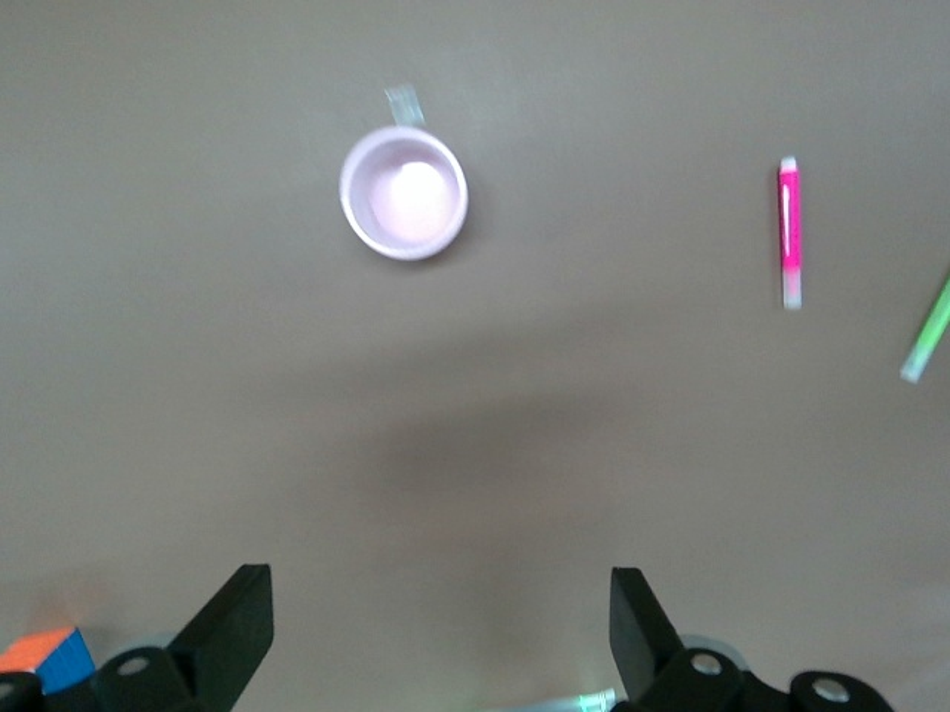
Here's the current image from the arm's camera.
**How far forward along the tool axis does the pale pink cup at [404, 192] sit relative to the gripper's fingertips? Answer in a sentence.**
The approach-axis offset between the TCP and the pale pink cup at [404, 192] is 0.350 metres.

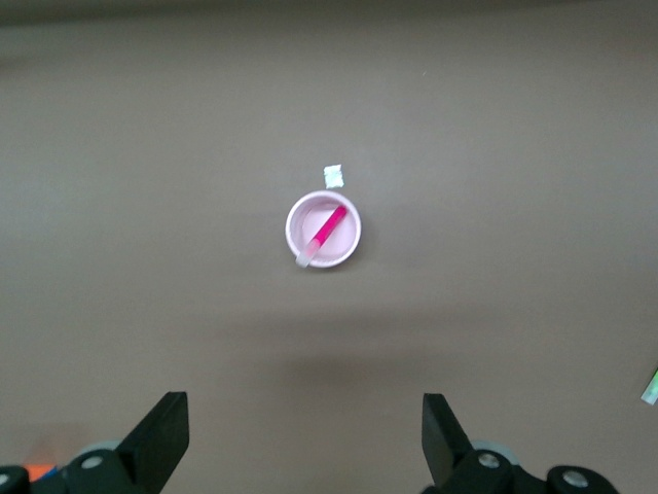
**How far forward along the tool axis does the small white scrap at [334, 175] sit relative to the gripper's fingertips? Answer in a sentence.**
The approach-axis offset between the TCP and the small white scrap at [334, 175] is 0.416 metres.

